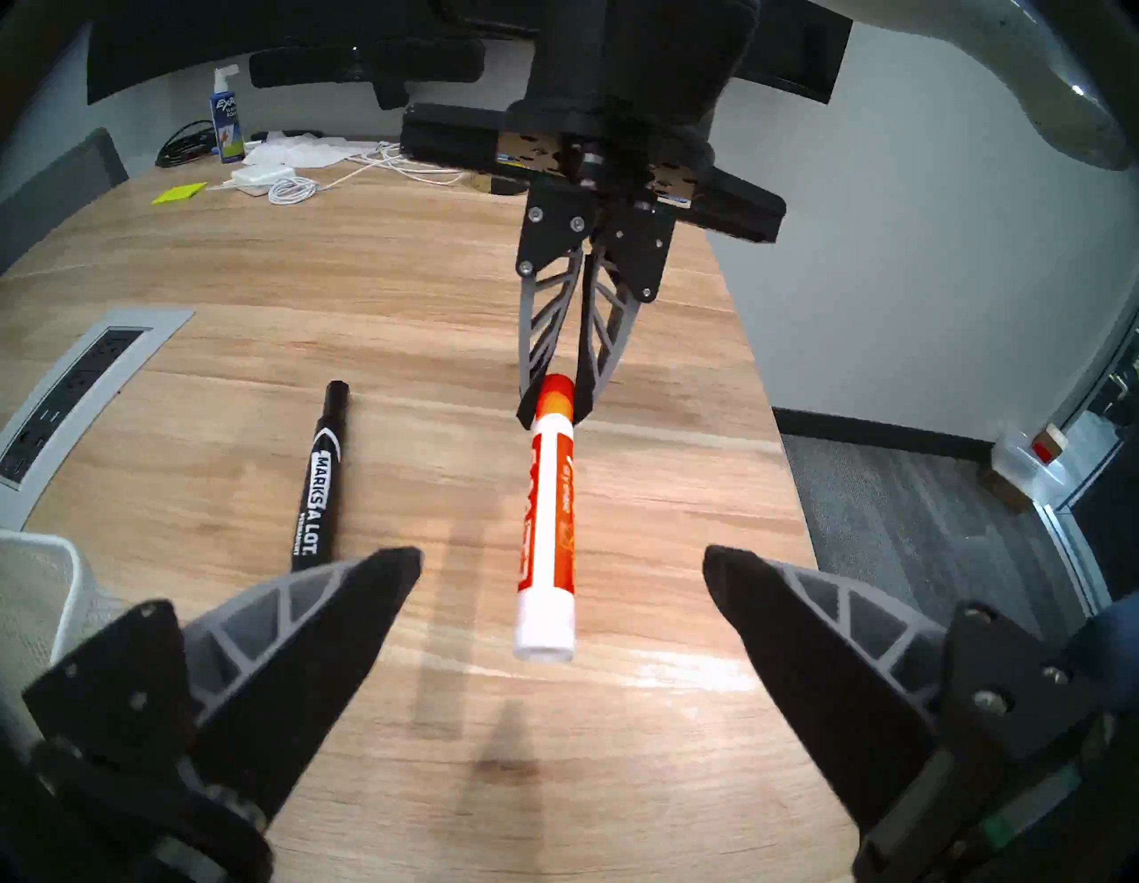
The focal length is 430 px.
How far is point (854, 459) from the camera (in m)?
1.454
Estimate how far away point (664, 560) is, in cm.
23.5
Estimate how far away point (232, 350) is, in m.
0.310
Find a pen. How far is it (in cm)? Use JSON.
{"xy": [318, 501], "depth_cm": 21.1}
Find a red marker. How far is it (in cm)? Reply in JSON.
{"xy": [543, 633], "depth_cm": 11.8}
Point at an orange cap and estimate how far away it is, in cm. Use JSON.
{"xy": [555, 400], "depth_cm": 18.4}
